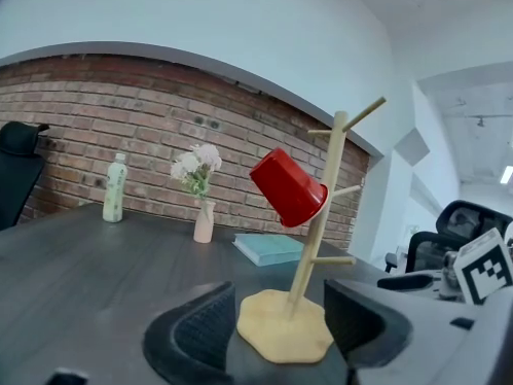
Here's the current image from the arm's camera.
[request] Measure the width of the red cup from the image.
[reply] Approximately 52 millimetres.
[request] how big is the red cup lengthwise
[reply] Approximately 81 millimetres.
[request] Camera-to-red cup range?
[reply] Approximately 160 millimetres.
